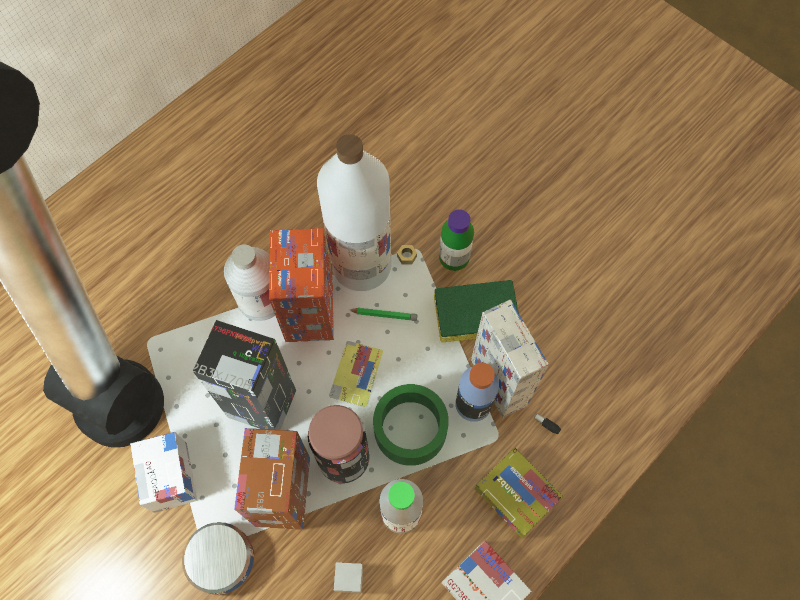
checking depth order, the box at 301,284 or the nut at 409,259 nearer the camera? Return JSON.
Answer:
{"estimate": "box"}
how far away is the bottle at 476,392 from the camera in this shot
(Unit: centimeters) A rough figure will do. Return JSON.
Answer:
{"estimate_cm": 102}
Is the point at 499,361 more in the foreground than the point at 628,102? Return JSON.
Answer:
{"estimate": true}
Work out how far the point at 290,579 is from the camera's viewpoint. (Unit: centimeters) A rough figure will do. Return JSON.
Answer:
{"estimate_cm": 104}
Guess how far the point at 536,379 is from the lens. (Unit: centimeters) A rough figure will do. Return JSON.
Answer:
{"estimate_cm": 100}
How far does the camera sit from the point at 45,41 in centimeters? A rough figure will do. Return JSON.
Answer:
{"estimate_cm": 106}
